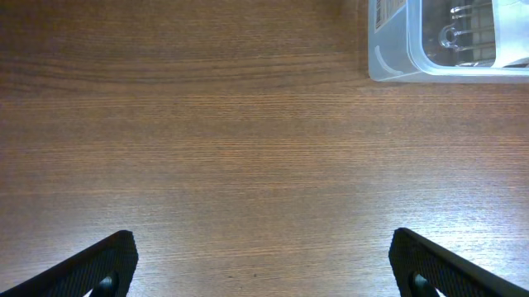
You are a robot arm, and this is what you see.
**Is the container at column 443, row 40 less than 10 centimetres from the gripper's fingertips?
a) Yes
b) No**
b

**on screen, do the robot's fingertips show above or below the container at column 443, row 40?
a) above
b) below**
b

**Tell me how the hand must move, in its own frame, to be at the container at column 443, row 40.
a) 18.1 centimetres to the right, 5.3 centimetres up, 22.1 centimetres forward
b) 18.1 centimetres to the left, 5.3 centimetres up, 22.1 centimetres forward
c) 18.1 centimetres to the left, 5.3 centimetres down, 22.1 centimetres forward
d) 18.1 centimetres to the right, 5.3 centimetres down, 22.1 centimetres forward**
a

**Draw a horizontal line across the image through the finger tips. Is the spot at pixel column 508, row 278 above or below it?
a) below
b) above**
a

